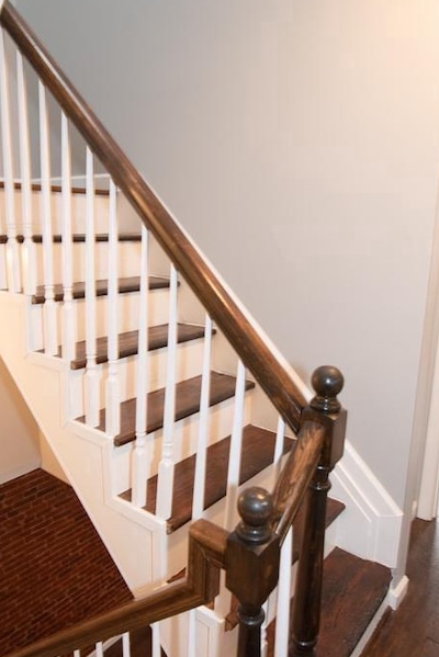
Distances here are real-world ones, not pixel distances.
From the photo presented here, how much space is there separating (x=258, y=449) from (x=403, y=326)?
0.77 metres

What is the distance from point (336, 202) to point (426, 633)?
1683 mm

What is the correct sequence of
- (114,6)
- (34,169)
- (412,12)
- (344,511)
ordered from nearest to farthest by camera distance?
1. (412,12)
2. (344,511)
3. (114,6)
4. (34,169)

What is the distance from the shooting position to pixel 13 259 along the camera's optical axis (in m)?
1.77

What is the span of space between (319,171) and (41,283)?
3.99 feet

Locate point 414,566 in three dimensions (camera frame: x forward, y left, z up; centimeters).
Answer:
(219, -87, -107)

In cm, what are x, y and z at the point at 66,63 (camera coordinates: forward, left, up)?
(285, 91, 157)

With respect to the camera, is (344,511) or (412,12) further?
(344,511)

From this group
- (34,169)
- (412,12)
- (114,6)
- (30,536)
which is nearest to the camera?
(412,12)

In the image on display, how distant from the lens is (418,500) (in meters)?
2.55

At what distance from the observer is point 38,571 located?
3958 millimetres

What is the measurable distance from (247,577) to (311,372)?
4.38 ft

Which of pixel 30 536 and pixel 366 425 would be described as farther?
pixel 30 536

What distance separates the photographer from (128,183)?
4.54ft

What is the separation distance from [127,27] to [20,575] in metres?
3.97

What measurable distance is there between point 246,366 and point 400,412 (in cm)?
92

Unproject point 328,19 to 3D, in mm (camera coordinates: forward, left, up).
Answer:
(1886, -421, 1197)

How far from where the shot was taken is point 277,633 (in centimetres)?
104

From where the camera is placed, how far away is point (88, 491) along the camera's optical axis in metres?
1.73

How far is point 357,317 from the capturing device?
1.95 metres

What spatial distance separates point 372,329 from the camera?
192cm

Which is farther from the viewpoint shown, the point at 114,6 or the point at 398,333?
the point at 114,6

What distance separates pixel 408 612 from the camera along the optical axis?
193cm
